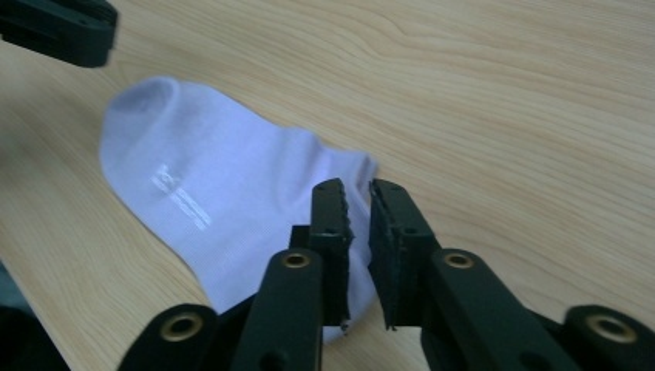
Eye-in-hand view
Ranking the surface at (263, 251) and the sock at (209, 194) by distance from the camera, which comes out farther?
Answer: sock at (209, 194)
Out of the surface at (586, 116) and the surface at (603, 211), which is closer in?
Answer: surface at (603, 211)
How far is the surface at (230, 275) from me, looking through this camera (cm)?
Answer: 13.4
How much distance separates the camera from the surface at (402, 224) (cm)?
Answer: 7.9
